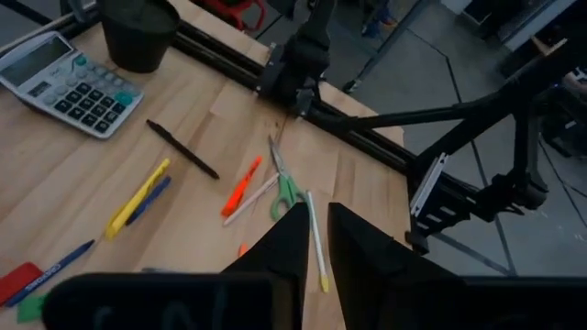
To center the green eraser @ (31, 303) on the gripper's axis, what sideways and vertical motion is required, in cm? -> 26.9 cm left; 16.9 cm down
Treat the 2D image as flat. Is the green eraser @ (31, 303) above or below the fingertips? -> below
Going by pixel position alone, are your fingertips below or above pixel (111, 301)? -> above
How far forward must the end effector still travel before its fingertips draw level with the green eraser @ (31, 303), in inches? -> about 5.0 in
